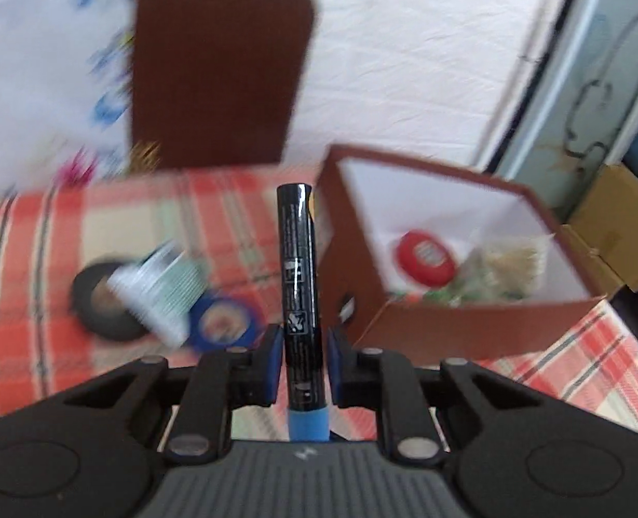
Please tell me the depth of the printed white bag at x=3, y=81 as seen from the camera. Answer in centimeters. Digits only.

25

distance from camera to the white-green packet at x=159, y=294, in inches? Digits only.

10

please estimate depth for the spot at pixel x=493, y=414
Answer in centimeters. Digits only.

7

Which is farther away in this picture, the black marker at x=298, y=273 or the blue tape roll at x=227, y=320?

blue tape roll

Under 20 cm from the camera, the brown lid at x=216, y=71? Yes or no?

no

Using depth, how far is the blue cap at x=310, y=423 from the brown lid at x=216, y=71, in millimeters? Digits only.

379

